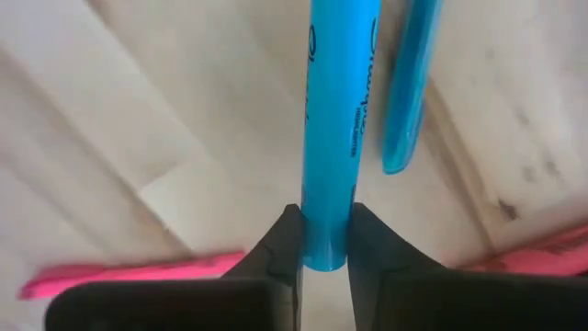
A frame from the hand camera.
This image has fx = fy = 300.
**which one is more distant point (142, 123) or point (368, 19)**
point (142, 123)

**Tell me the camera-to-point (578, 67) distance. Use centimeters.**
11.4 cm

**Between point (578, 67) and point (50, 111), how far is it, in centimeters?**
22.1 cm

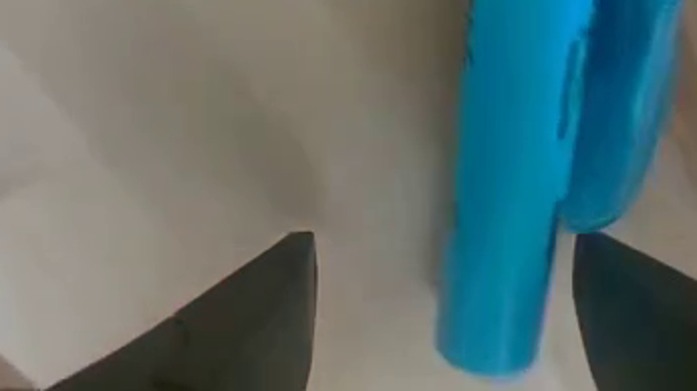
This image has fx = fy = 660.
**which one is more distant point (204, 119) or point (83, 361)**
point (83, 361)

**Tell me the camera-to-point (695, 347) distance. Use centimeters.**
7.2 cm

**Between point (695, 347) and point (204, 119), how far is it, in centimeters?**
7.9 cm

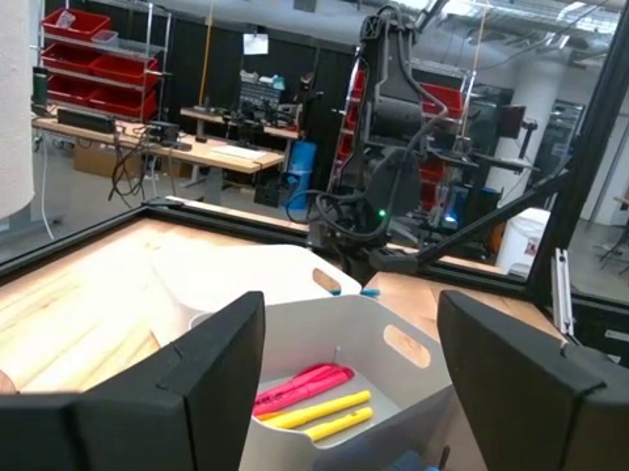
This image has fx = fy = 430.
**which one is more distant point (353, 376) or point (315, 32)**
point (315, 32)

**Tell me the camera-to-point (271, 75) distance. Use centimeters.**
454.8 cm

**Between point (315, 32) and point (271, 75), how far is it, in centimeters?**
63.7 cm

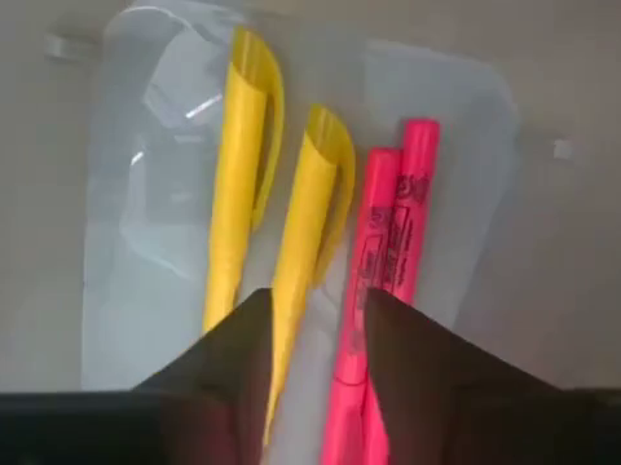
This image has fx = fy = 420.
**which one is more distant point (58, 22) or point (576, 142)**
point (576, 142)

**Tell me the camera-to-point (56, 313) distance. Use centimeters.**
12.3 cm

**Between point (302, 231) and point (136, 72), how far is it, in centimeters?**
6.3 cm

